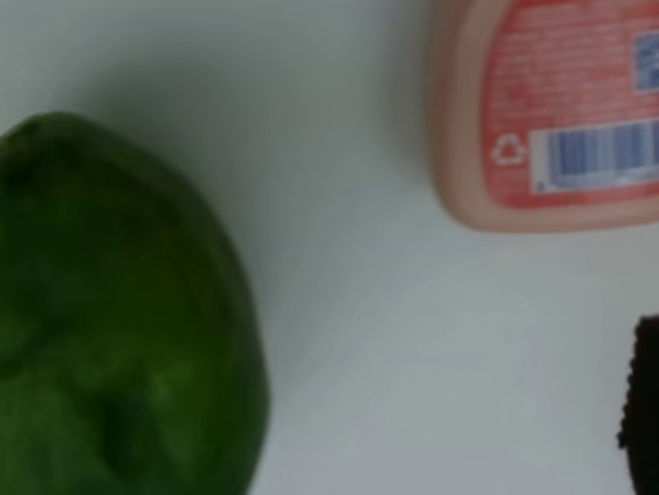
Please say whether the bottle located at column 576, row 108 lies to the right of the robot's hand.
Yes.
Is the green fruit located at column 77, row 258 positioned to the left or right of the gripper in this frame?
left
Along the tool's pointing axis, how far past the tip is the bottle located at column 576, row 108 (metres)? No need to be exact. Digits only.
0.06
